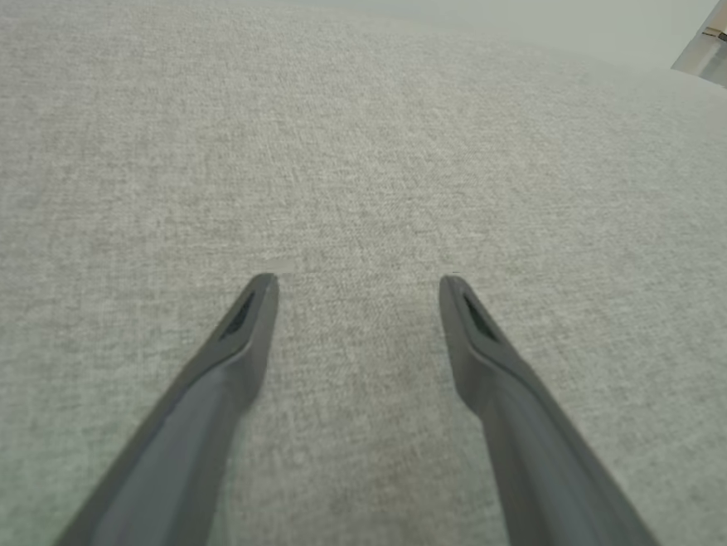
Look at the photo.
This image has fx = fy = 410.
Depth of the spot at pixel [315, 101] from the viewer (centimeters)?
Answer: 16.6 centimetres
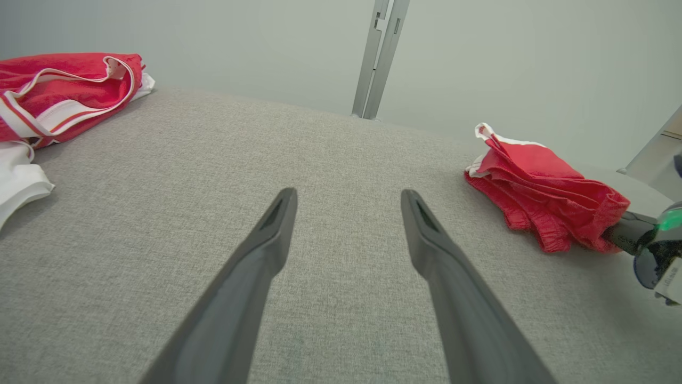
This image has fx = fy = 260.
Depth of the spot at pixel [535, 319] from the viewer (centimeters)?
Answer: 19.0 centimetres
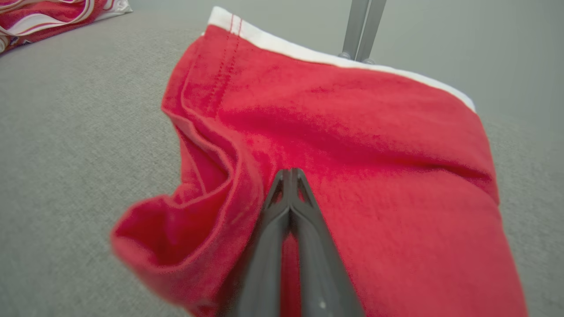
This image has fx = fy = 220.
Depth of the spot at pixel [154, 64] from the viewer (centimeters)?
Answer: 24.5 centimetres
